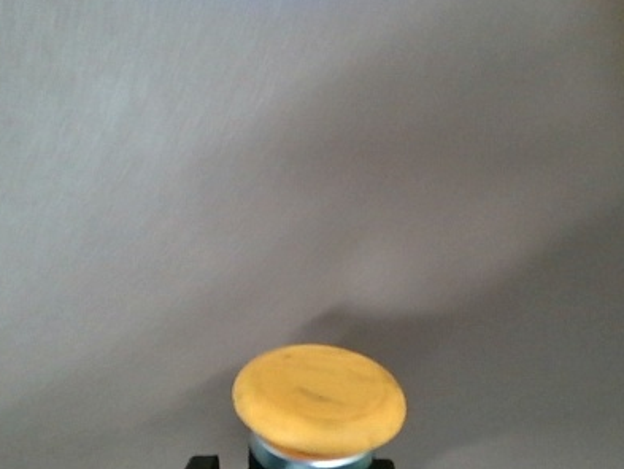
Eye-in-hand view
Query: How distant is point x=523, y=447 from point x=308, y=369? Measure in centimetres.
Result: I'd say 8.5 cm.
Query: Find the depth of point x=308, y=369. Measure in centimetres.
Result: 14.1 cm or so.
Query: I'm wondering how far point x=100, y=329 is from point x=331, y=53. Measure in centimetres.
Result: approx 10.1 cm
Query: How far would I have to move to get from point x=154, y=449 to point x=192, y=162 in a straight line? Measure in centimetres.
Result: Roughly 8.9 cm in a straight line.
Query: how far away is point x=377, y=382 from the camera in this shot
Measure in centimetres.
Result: Roughly 13.8 cm from the viewpoint.
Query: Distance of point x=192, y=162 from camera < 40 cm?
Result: yes
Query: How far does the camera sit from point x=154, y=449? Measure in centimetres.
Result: Estimated at 18.7 cm.
